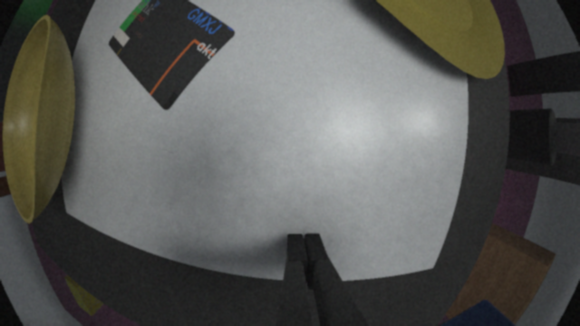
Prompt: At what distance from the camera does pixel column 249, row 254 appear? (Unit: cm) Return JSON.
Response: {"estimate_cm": 9.4}

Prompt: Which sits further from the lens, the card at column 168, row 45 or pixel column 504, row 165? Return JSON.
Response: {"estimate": "pixel column 504, row 165"}

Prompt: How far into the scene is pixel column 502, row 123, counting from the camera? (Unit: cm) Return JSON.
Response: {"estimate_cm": 9.6}

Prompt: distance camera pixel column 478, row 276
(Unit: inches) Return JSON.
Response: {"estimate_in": 27.3}

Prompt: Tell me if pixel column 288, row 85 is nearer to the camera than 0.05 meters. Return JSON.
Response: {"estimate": false}

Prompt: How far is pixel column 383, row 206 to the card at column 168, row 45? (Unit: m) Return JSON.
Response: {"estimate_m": 0.147}

